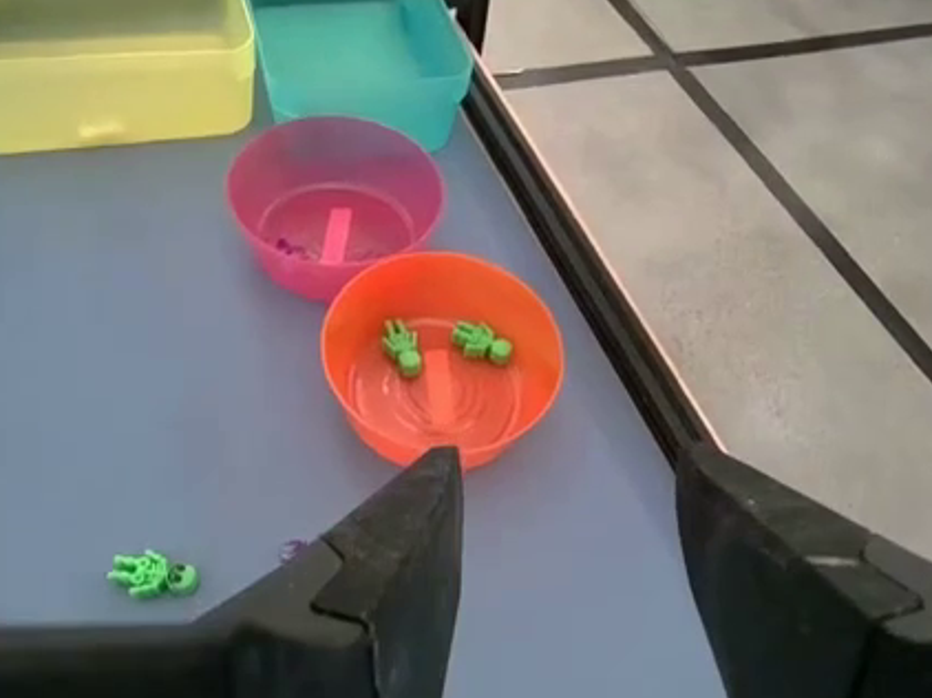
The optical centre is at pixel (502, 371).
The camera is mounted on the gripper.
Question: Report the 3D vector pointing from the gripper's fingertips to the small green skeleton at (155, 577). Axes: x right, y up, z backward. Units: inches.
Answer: -6.1, -2.8, -7.5

